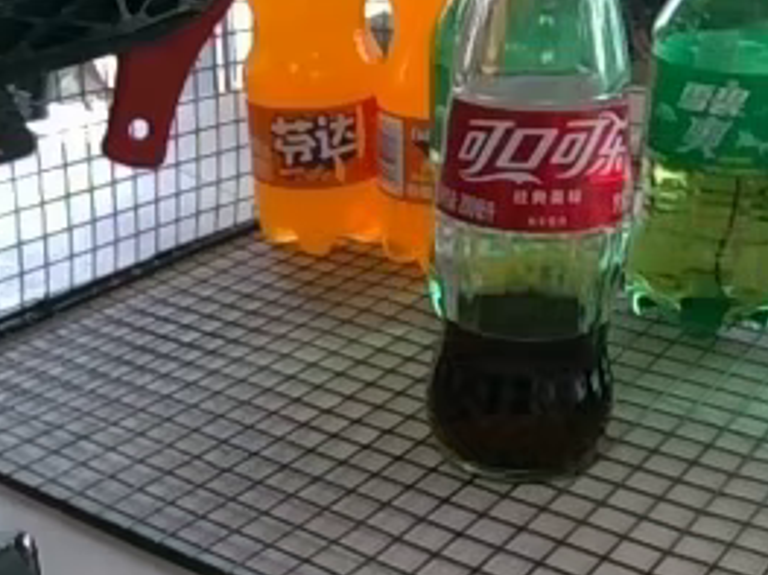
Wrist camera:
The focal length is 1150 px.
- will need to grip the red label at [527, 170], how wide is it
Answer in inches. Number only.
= 1.2
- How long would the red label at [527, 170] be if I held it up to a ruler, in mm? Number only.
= 48
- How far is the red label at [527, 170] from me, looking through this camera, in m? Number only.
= 0.300
